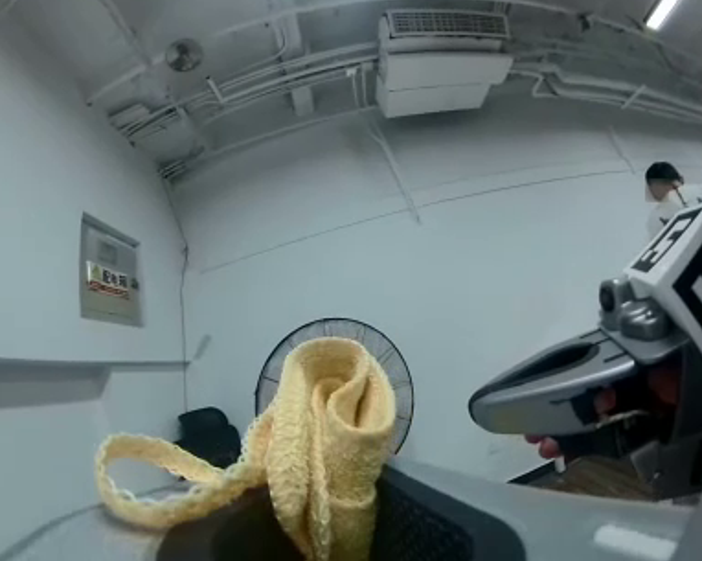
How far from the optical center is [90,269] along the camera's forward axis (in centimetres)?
105.3

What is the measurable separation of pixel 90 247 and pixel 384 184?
74.83 inches

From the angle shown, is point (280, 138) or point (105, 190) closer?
point (105, 190)

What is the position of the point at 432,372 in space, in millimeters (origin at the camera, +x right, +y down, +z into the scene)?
(539, 588, 1706)

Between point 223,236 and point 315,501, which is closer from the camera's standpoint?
point 315,501

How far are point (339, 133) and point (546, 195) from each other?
68.85 inches

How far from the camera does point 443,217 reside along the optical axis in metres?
1.985

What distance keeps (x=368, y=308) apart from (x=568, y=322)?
1508 millimetres

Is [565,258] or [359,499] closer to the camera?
[359,499]

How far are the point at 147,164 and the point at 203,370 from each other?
1610 millimetres

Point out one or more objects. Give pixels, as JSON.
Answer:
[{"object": "bunched yellow cloth", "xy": [333, 444]}]

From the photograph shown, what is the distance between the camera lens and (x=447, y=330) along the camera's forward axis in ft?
5.828

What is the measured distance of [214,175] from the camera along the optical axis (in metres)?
2.113

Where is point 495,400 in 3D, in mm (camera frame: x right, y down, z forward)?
(87, 68, 145)

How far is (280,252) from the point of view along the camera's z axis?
194.6 centimetres

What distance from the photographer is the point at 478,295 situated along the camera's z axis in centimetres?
183.3

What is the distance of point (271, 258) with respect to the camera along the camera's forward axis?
1938 millimetres

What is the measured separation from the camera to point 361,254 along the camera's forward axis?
6.324 feet
